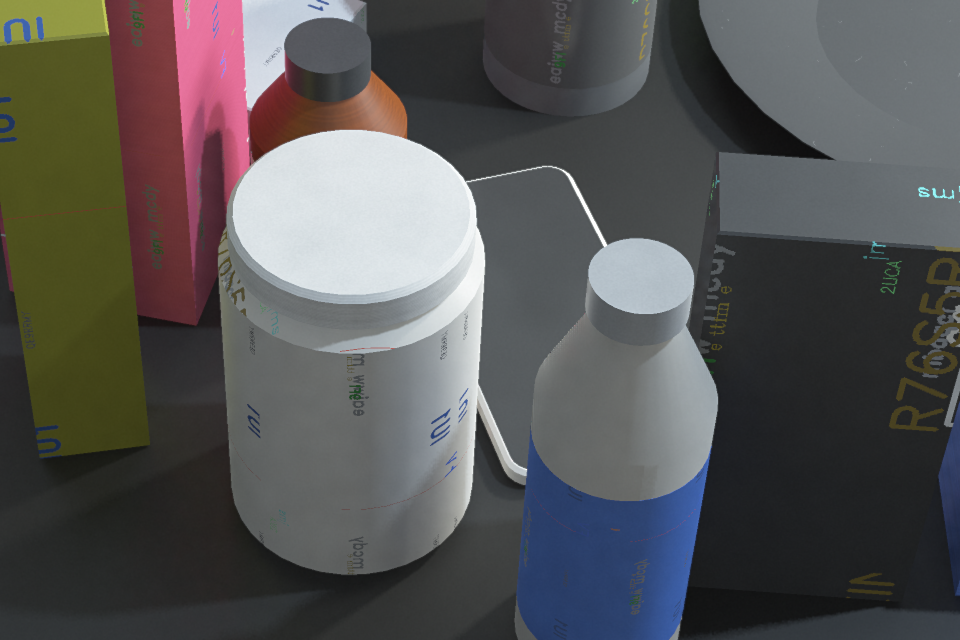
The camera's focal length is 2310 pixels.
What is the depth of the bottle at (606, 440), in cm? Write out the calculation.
Actual size ≈ 5.4 cm
Endpoints: (530, 434), (710, 450)
Apparent size = √((710 - 530)² + (450 - 434)²) = 181 px
Depth = focal length × actual size / apparent size = 2310 × 5.4 / 181 = 68.9 cm
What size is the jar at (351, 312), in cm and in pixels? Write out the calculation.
Actual size ≈ 15.1 cm
Endpoints: (351, 130), (351, 573)
Apparent size = 573 - 130 = 443 px
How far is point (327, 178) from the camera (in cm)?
72.1
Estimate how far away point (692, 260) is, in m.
0.895
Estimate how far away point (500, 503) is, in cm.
80.9
